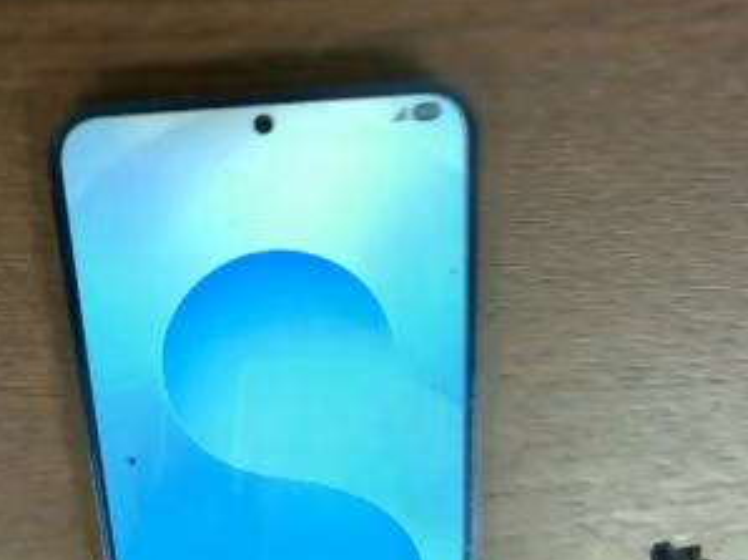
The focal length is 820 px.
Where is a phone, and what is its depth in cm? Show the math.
Position in the image: (264, 217)
Edge pixels: (89, 420), (470, 420)
Apparent span = 470 - 89 = 381 px
Actual span ≈ 7.5 cm
Distance = focal length · actual span / apparent span = 820 · 7.5 / 381 = 16.1 cm
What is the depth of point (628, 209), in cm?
16.1
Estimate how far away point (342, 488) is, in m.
0.165
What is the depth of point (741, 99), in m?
0.157
